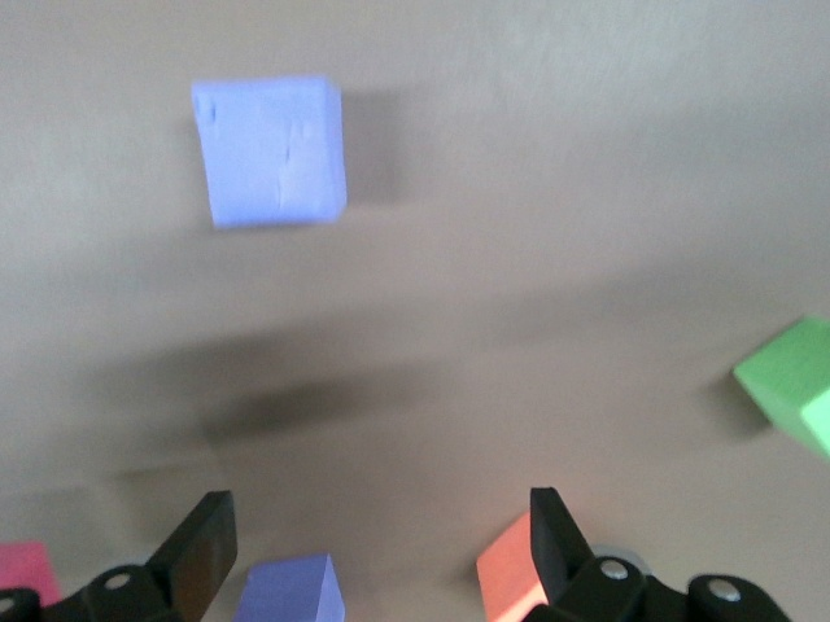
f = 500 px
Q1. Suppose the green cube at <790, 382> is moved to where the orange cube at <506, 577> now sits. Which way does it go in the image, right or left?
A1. Left

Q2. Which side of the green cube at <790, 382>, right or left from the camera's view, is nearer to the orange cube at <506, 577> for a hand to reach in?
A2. Left

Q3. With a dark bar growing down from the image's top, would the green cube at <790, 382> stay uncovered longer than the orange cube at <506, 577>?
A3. No

